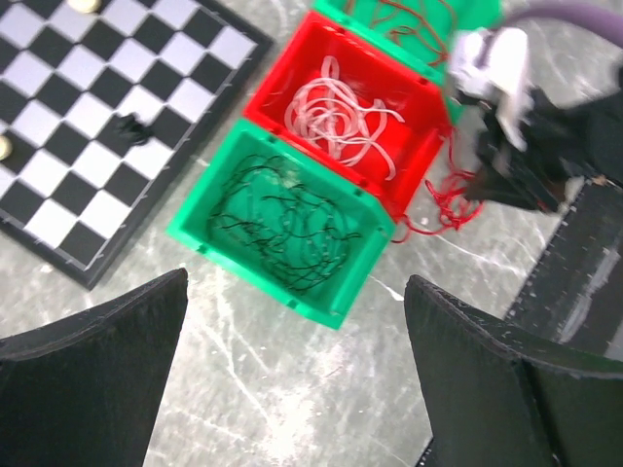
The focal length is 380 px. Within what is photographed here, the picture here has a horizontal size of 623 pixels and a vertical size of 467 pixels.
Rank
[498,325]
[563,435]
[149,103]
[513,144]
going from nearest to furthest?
[563,435], [498,325], [513,144], [149,103]

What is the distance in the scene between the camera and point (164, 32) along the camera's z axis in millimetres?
389

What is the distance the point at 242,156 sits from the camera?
14.47 inches

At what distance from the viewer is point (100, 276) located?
0.368 metres

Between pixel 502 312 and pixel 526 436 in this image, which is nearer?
pixel 526 436

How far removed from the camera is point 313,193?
1.271 ft

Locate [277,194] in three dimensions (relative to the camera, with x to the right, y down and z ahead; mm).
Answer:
(-34, -44, 401)

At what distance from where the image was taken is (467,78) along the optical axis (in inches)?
9.82

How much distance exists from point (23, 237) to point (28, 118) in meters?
0.118

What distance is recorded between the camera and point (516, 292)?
1.389 ft

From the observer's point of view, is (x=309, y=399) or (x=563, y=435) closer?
(x=563, y=435)

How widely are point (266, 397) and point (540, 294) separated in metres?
0.322

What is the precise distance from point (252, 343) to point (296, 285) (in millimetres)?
75

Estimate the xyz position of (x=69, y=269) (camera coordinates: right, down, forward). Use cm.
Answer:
(-23.1, 3.2, 36.3)

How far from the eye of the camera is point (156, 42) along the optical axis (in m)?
0.387

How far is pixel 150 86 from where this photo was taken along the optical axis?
1.257 ft

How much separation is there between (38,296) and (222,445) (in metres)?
0.238

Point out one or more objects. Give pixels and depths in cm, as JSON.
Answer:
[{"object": "chessboard", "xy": [88, 117], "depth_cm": 37.5}]
